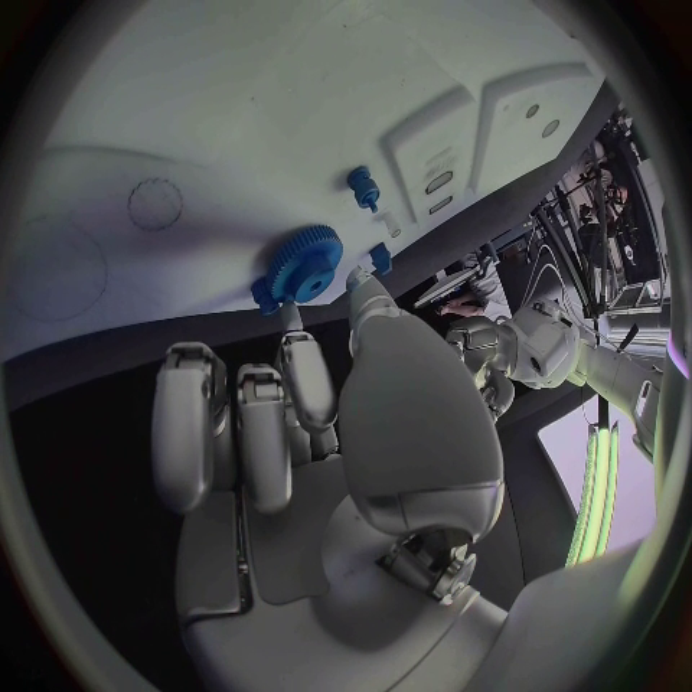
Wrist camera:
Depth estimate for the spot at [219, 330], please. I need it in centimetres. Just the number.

21.9

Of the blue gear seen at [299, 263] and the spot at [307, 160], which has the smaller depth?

spot at [307, 160]

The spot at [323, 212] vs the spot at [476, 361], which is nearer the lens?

spot at [323, 212]

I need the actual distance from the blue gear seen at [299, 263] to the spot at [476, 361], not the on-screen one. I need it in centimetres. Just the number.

23.9

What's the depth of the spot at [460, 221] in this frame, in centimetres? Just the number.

22.3

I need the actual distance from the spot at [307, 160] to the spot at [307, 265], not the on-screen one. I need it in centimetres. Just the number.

5.9

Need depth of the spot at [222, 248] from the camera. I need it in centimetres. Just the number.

9.4

